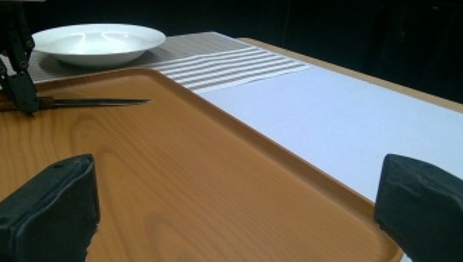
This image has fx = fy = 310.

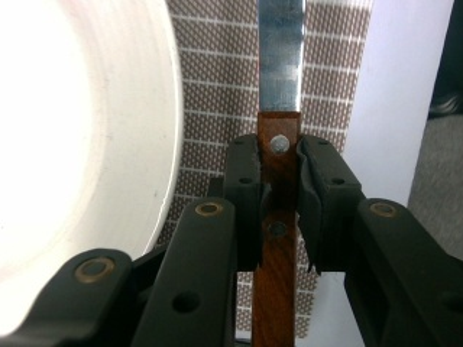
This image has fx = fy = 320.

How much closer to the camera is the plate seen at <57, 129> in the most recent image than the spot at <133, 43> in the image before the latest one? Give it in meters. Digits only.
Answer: 0.392
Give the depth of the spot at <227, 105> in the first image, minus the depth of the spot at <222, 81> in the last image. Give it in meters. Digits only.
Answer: 0.232
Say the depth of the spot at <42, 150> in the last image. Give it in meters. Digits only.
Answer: 0.142
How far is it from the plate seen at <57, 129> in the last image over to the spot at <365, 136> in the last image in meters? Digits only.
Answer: 0.132
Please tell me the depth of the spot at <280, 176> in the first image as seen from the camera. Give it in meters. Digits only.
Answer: 0.243
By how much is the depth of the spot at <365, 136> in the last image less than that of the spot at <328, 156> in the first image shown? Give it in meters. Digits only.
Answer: 0.150
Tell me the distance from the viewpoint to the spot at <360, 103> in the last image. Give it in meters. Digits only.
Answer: 0.131
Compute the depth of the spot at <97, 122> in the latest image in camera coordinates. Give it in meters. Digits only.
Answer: 0.133
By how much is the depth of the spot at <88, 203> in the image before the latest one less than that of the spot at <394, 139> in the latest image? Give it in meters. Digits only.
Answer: 0.053
